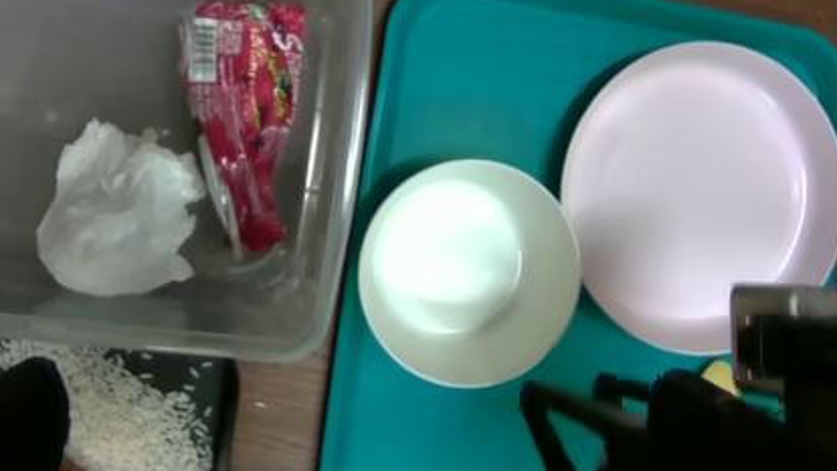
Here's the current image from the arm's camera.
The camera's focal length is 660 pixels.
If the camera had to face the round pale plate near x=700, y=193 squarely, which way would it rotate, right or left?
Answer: right
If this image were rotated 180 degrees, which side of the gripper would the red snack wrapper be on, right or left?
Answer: right
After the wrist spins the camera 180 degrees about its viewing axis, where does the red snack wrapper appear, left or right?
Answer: right
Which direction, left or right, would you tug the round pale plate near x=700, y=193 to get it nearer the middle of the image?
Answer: left
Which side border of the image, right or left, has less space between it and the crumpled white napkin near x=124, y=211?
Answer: left
